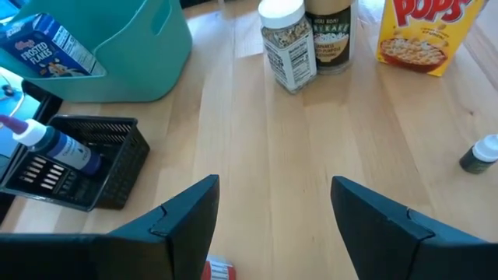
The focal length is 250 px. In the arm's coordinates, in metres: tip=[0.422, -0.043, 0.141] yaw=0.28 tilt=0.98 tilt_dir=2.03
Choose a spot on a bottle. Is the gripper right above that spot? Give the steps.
Bottle: pixel (54, 144)
Spot straight below the gripper: (304, 253)
Gap right in the picture ≈ -0.268 m
Gap up in the picture ≈ 0.118 m
Picture right, in the arm's axes = (cos(yaw), sin(yaw)) = (cos(0.28), sin(0.28)) = (0.961, 0.276)
Picture up, in the arm's axes = (-sin(yaw), cos(yaw)) = (-0.276, 0.961)
Move = gap right * picture right + gap up * picture up = -0.268 * (0.961, 0.276) + 0.118 * (-0.276, 0.961) = (-0.290, 0.039) m
Target = tip + move = (0.422, -0.043) + (-0.290, 0.039) = (0.132, -0.004) m
Distance to move = sqrt((-0.290)^2 + 0.039^2) = 0.293 m
Lined up (within 0.02 m)? 0.293 >= 0.02, so no
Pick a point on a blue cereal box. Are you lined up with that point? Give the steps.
Blue cereal box: pixel (54, 50)
Spot straight below the gripper: (304, 253)
Gap right in the picture ≈ -0.319 m
Gap up in the picture ≈ 0.271 m
Picture right, in the arm's axes = (cos(yaw), sin(yaw)) = (cos(0.28), sin(0.28)) = (0.961, 0.276)
Picture up, in the arm's axes = (-sin(yaw), cos(yaw)) = (-0.276, 0.961)
Move = gap right * picture right + gap up * picture up = -0.319 * (0.961, 0.276) + 0.271 * (-0.276, 0.961) = (-0.381, 0.172) m
Target = tip + move = (0.422, -0.043) + (-0.381, 0.172) = (0.041, 0.129) m
Distance to move = sqrt((-0.381)^2 + 0.172^2) = 0.418 m
Lined up (within 0.02 m)? 0.418 >= 0.02, so no
